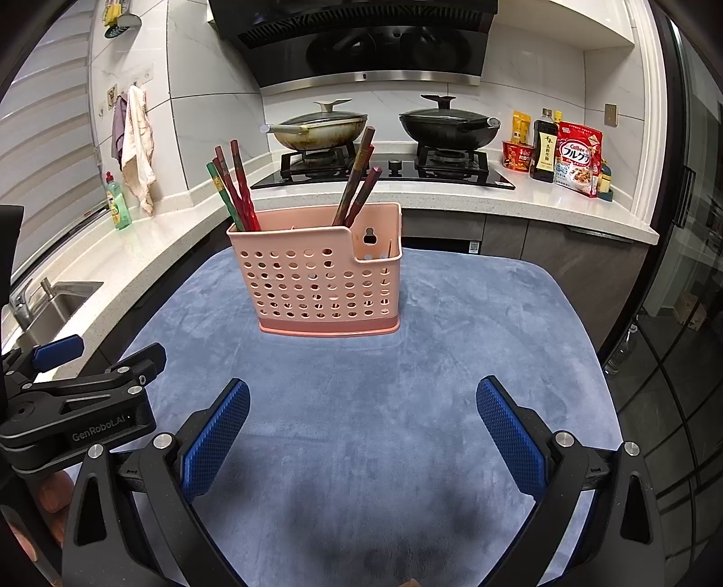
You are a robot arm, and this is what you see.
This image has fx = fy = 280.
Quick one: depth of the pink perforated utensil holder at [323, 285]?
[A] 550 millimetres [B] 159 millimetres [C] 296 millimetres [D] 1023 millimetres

C

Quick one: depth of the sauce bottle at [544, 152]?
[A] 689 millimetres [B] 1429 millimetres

A

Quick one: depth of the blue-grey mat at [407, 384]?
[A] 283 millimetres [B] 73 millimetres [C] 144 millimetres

A

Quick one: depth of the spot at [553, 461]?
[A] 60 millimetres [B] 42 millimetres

A

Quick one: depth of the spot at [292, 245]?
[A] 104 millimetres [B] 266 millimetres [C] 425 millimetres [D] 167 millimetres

B

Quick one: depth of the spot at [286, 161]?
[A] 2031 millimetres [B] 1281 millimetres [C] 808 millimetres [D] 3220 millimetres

C

